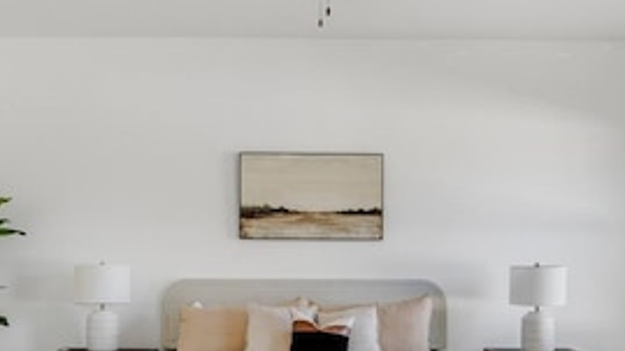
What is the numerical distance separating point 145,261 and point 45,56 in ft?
5.54

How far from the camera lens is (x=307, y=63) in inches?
201

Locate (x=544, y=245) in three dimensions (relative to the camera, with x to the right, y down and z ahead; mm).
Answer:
(1729, 539, 4985)

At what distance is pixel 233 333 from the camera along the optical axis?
14.1 feet

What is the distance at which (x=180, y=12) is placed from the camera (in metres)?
4.60

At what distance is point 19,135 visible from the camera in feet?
16.4

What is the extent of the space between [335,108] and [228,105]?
2.61ft

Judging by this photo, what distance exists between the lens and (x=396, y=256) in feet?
16.2

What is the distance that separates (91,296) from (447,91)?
2958 mm

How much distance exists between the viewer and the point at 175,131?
5.02m

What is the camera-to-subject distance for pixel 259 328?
4130 millimetres

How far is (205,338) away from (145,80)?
201 cm

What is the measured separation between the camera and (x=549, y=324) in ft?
14.6

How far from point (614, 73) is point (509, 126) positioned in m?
0.86

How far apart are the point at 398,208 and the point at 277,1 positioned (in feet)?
5.58

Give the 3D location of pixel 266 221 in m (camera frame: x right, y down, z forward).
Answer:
(-0.35, 0.36, 4.91)

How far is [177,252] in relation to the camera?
4901 mm

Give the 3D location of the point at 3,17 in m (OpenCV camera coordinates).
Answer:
(-2.10, -1.04, 4.66)
